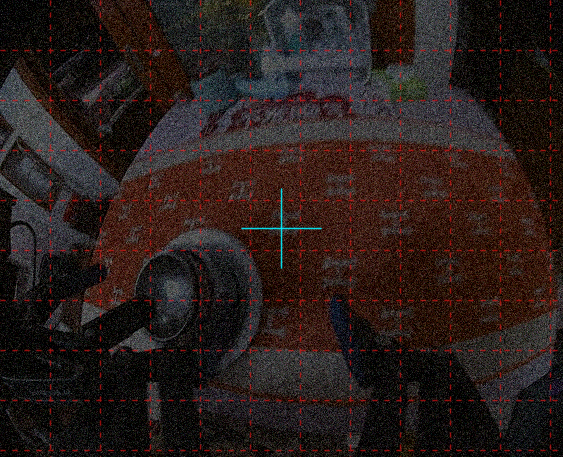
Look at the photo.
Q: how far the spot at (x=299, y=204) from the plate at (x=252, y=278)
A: The Euclidean distance from the spot at (x=299, y=204) to the plate at (x=252, y=278) measures 13.7 centimeters.
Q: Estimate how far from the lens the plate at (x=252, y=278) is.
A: Looking through the camera, the plate at (x=252, y=278) is about 28.5 centimeters away.
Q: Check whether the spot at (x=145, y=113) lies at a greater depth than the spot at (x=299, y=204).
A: yes
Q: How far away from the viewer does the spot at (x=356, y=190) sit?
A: The camera sees the spot at (x=356, y=190) at a depth of 32.6 centimeters.
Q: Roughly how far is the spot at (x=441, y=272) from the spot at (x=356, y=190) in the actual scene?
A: The direct distance between the spot at (x=441, y=272) and the spot at (x=356, y=190) works out to 18.6 centimeters.
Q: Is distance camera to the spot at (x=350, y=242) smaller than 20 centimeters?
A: no
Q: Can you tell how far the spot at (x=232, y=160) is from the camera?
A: The estimated depth of the spot at (x=232, y=160) from the camera is 41.3 centimeters.
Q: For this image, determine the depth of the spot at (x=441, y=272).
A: The depth of the spot at (x=441, y=272) is 24.5 centimeters.
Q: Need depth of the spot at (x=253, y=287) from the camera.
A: Along the camera's viewing axis, the spot at (x=253, y=287) is 28.1 centimeters out.
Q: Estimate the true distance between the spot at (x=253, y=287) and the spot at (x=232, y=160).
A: The spot at (x=232, y=160) lies at a distance from the spot at (x=253, y=287) of about 27.3 centimeters.
